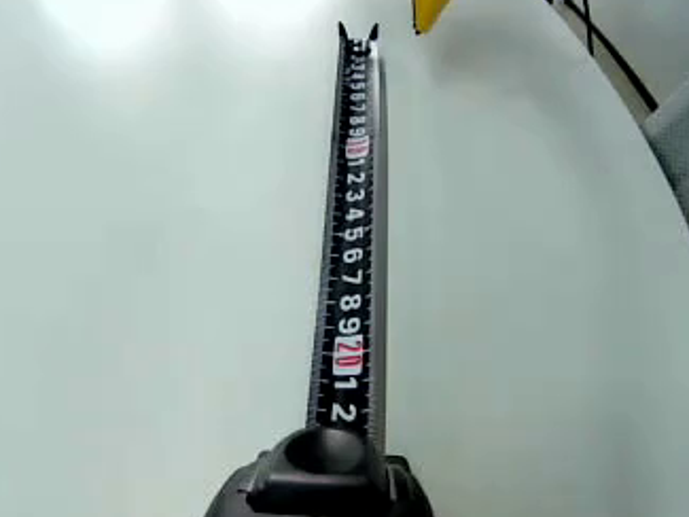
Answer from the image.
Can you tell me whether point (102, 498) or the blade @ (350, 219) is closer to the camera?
Going with point (102, 498).
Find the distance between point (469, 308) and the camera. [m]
It's about 0.165 m away.
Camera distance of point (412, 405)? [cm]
Depth: 14.2 cm.
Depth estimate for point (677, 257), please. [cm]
18.7 cm.
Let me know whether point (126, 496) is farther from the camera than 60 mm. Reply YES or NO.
YES.
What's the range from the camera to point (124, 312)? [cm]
Point (124, 312) sits about 16.0 cm away.
